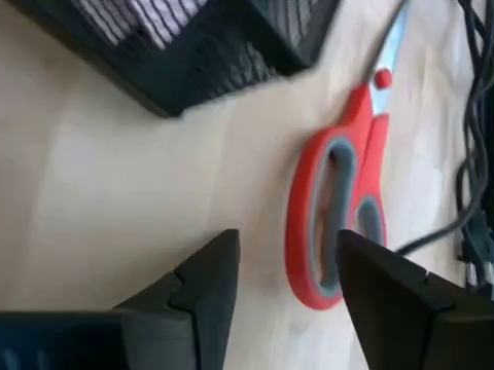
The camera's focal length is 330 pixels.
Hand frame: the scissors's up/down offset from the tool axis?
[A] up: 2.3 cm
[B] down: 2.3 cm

A

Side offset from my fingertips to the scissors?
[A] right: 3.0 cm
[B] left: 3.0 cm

A

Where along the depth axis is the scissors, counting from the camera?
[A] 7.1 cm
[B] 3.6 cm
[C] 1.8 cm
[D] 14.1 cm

D

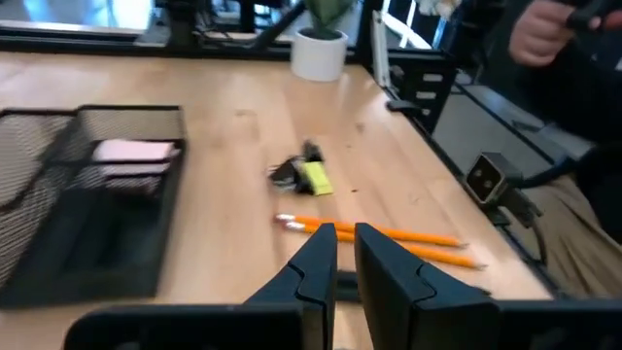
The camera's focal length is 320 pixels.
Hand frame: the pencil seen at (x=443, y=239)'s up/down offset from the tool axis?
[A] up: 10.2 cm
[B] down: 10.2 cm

B

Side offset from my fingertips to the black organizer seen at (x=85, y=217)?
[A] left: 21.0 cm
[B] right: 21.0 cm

A

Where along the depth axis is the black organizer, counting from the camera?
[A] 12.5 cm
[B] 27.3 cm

B

